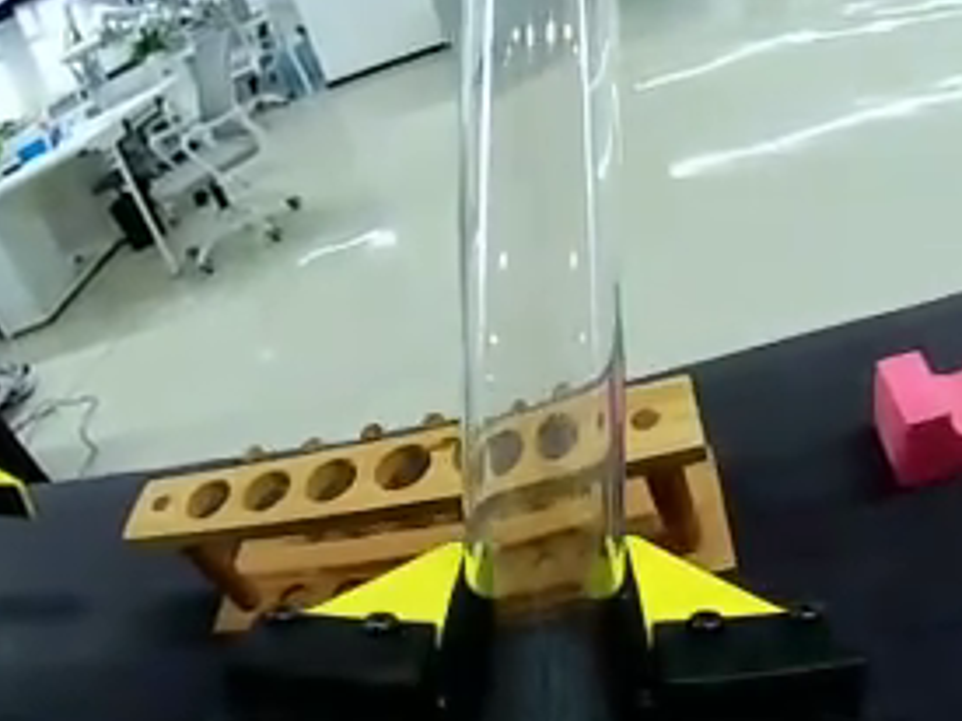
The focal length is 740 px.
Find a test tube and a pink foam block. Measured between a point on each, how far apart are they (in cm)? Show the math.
Test tube: at (547, 383), depth ≈ 9.2 cm
Pink foam block: at (942, 425), depth ≈ 25.9 cm
Gap in the image plane ≈ 15.5 cm
Depth gap = 25.9 − 9.2 = 16.7 cm
Straight-line distance = √(gap in the image plane² + depth gap²) = √(15.5² + 16.7²) = 22.8 cm
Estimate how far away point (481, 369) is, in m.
0.094
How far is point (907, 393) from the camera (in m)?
0.272
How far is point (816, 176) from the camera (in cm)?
222.7
